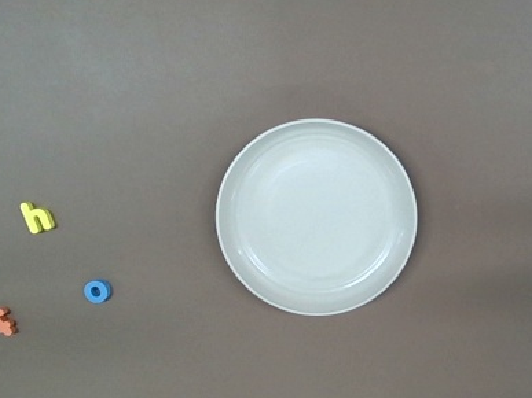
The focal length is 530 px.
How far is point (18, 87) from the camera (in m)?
0.526
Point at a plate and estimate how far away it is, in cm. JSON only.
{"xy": [316, 201], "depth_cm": 54.0}
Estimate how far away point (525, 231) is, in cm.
55.0
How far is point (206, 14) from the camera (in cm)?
51.0
